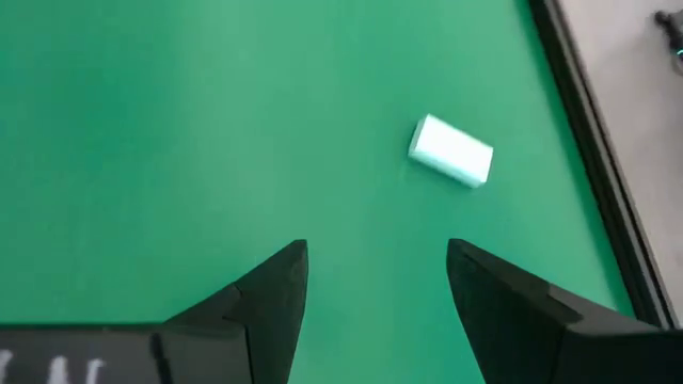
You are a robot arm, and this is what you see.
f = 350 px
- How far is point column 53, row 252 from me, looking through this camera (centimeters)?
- Around 18.9 centimeters.
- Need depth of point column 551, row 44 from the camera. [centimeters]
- Around 32.3 centimeters.
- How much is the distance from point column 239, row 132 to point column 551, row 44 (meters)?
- Around 0.298 meters.
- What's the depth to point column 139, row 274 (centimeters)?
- Around 19.8 centimeters.
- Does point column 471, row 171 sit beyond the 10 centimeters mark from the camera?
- Yes.
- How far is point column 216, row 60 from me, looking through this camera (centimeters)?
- Around 23.5 centimeters.
